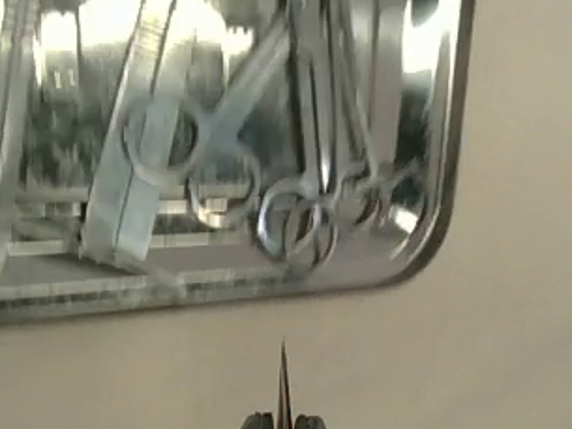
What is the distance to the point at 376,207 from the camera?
0.29 meters

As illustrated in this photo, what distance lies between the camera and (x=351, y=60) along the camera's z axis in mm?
277

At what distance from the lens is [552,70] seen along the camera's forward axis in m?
0.33

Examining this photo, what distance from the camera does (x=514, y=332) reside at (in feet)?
1.13

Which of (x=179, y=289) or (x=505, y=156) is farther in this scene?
(x=505, y=156)

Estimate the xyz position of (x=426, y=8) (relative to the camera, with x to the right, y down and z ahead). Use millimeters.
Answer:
(54, -79, 289)

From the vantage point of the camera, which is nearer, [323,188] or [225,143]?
[225,143]

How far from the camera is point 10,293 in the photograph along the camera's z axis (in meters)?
0.23

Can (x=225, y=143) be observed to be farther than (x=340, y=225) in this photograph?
No

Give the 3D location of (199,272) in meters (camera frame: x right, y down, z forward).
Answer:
(-0.030, 0.021, 0.262)

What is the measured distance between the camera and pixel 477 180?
31.6 cm

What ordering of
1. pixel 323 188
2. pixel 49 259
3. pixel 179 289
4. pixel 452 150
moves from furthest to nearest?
pixel 452 150 > pixel 323 188 > pixel 179 289 > pixel 49 259

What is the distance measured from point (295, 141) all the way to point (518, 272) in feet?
0.44

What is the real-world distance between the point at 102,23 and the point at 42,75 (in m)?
0.03

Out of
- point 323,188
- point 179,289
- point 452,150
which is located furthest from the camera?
point 452,150

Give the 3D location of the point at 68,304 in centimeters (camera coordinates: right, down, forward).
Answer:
(-7.1, 3.0, 24.2)

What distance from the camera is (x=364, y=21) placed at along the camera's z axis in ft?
0.91

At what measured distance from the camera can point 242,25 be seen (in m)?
0.26

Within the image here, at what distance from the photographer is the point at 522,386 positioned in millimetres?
353

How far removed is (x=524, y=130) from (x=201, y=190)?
0.15 meters

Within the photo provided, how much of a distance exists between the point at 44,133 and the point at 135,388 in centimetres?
9.2

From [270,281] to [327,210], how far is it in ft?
0.12
